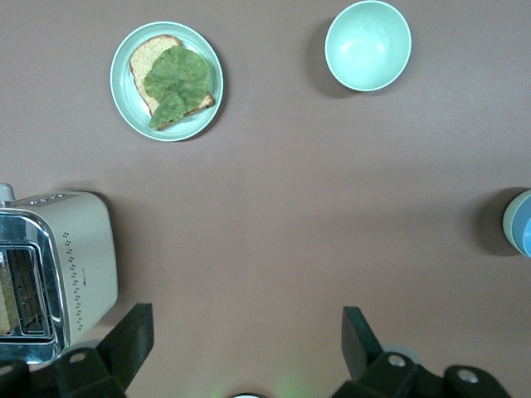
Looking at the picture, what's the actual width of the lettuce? ~11.0 centimeters.
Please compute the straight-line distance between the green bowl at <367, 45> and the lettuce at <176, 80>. ~33.4 centimeters.
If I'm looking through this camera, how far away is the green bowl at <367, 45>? ~54.5 centimeters.
